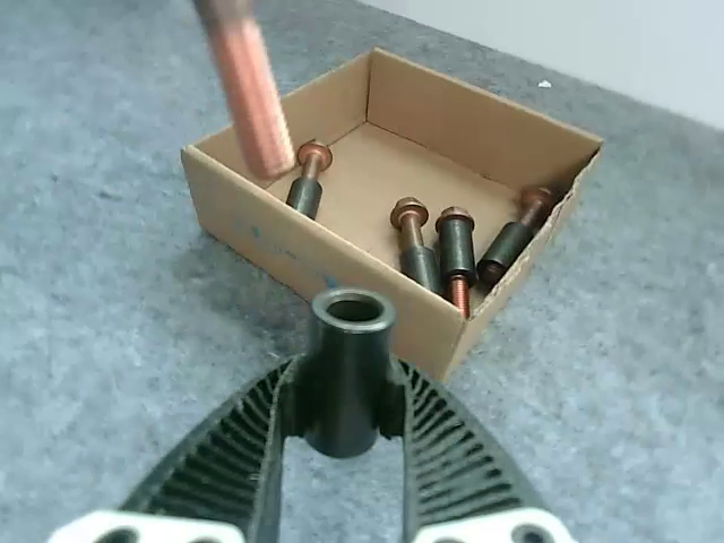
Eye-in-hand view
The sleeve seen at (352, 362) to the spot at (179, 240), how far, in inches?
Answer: 7.5
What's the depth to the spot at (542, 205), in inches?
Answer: 11.2
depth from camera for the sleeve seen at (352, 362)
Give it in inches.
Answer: 4.2
